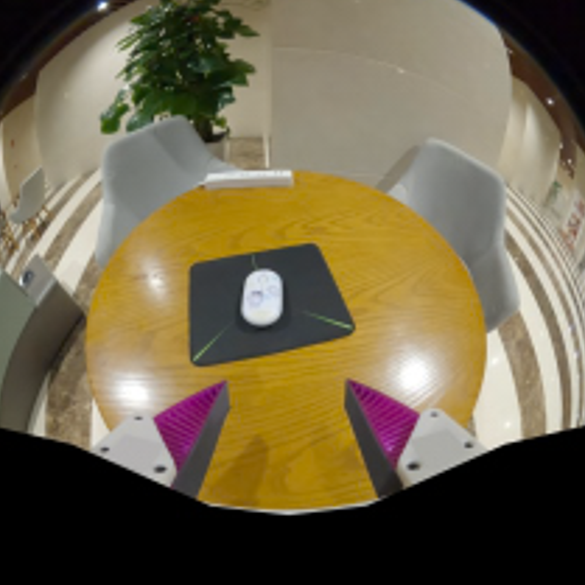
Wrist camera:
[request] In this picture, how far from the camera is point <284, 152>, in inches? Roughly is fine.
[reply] about 38 in
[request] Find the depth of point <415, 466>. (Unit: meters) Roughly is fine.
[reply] about 0.06 m
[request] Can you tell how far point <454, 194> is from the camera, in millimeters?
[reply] about 886 mm
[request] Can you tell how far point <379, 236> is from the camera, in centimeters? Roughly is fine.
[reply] about 50 cm
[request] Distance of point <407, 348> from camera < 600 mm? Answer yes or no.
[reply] yes
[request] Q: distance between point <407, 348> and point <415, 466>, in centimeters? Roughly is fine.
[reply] about 32 cm
